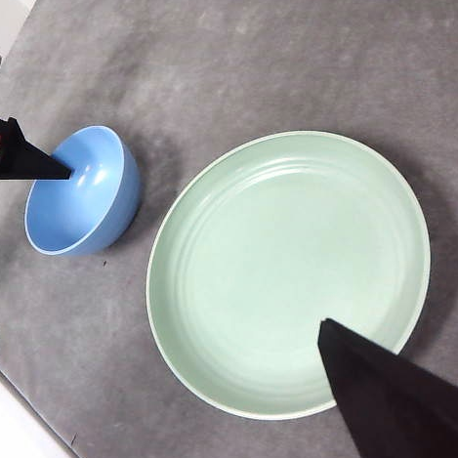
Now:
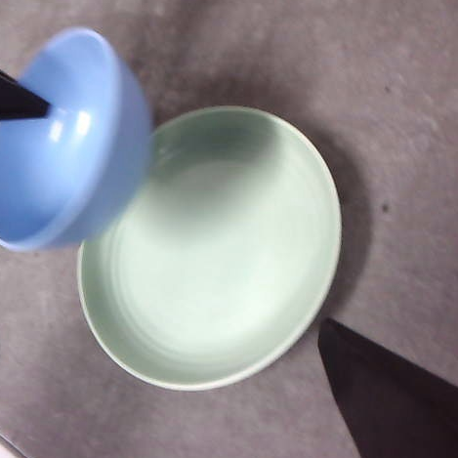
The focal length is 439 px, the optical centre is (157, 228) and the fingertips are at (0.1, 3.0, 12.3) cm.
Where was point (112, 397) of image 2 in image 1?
[172, 415]
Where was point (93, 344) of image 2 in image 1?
[155, 357]
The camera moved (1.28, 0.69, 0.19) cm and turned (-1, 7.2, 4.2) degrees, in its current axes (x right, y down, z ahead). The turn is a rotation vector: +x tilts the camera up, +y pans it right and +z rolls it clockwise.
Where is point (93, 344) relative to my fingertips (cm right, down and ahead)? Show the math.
Match in image 1: (155, 357)
Lens distortion: small
Without the rotation = (155, 357) rotated by (1, -7.2, -4.2) degrees = (109, 351)
Parallax in x = 109 − 93 = 16 px
Pixels from centre = 109 − 157 = -48 px
Depth = (focal length × move right − pixels from centre × move ahead) / parallax = (439 × 1.28 − (-48) × 0.19) / 16 = (561.92 − (-9.12)) / 16 = 571.04 / 16 = 35.7 cm
Right of the camera = (x − centre x) × depth / focal length = (93 − 157) × 35.7 / 439 = -5.2 cm
Down from the camera = (y − centre y) × depth / focal length = (344 − 228) × 35.7 / 439 = 9.4 cm
From the fingertips = (right, down, depth) − fingertips = (-5.2, 9.4, 35.7) − (0.1, 3.0, 12.3) = (-5.3, 6.4, 23.4) cm
Would the fingertips close on that exact spot? no
